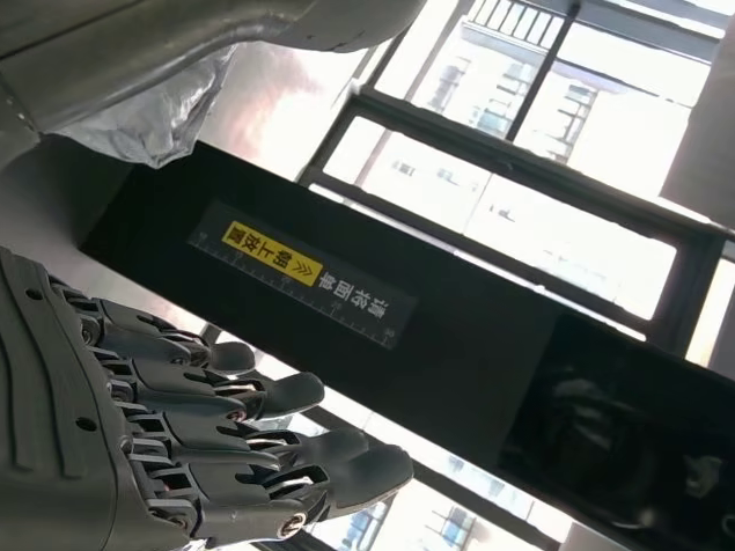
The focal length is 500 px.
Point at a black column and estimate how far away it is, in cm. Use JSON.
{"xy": [391, 346], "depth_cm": 40.8}
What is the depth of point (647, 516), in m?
0.372
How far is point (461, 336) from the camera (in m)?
0.408
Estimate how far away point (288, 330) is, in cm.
41.6
